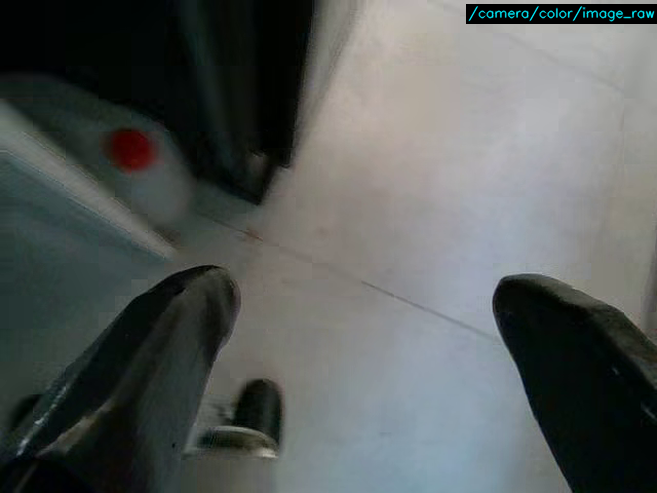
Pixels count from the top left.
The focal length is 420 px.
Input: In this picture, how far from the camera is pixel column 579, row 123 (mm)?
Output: 838 mm
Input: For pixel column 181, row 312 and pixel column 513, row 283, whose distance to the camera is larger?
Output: pixel column 513, row 283
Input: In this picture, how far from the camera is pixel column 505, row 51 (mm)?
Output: 844 mm
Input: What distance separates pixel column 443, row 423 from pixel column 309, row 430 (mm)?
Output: 209 mm
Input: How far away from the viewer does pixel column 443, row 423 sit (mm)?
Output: 642 mm
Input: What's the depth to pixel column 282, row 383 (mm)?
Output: 630 mm
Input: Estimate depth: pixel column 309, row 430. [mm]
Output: 616 mm
